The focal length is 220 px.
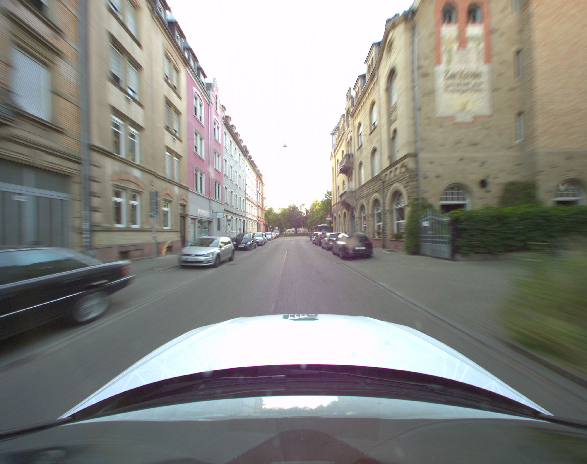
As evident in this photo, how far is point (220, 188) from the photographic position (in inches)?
1019

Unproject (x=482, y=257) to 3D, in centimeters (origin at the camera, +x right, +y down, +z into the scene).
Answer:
(755, 109, 897)

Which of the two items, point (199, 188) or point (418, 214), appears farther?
point (199, 188)

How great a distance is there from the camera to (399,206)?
13968 millimetres

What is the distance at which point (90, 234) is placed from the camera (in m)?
9.11

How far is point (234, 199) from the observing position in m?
32.7

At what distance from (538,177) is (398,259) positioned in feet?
29.8

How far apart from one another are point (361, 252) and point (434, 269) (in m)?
4.02

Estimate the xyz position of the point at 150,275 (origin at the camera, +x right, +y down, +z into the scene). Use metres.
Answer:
(-5.49, 1.64, 8.17)

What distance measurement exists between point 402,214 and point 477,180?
4217 millimetres

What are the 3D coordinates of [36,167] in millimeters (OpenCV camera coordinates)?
(-8669, -2069, 7290)

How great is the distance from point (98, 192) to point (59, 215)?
1.66m

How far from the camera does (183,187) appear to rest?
1696 cm

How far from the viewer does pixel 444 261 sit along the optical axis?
8.96 metres

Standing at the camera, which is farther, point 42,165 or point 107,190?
point 107,190

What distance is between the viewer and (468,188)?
12178mm

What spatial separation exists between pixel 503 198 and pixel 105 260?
17.2 meters

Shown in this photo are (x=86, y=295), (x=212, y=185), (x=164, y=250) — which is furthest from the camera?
(x=212, y=185)

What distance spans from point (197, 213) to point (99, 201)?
10150 millimetres

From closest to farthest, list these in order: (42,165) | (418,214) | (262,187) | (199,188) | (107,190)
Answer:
1. (42,165)
2. (107,190)
3. (418,214)
4. (199,188)
5. (262,187)

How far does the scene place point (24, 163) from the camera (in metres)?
6.99

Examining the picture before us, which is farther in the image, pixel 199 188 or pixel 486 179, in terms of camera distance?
pixel 199 188

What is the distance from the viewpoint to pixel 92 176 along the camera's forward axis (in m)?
9.22
